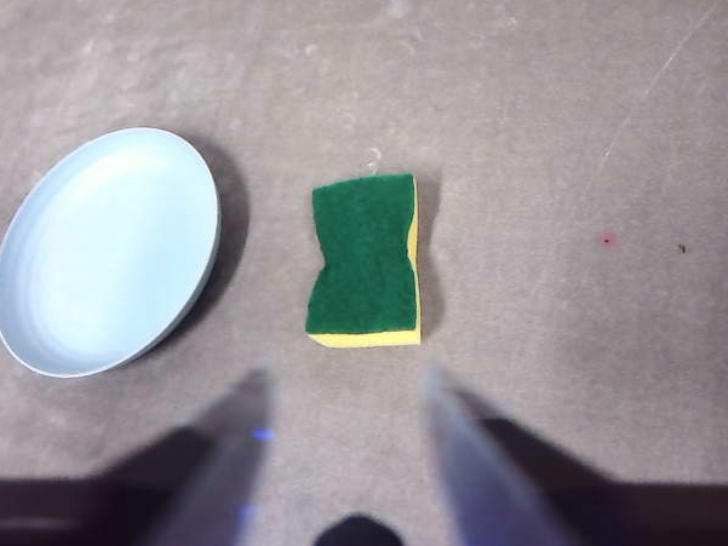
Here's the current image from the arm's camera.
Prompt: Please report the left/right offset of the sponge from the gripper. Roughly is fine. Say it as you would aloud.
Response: One centimetre right.

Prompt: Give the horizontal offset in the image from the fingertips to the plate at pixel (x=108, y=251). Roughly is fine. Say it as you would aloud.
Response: Nineteen centimetres left.

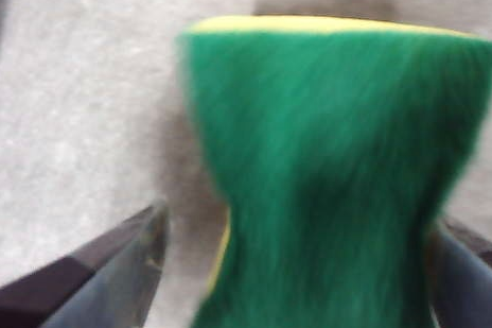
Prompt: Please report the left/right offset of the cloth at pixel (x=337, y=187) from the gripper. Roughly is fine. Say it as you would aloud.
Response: One centimetre right.

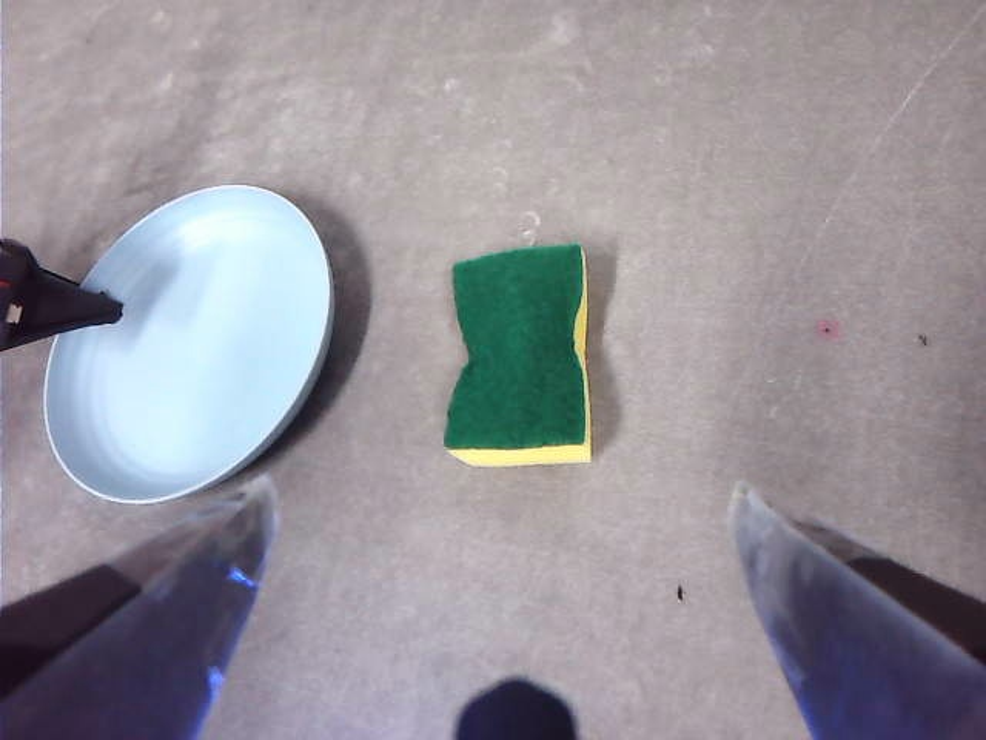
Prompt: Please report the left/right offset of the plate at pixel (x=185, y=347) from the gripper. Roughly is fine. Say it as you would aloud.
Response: Twenty centimetres left.

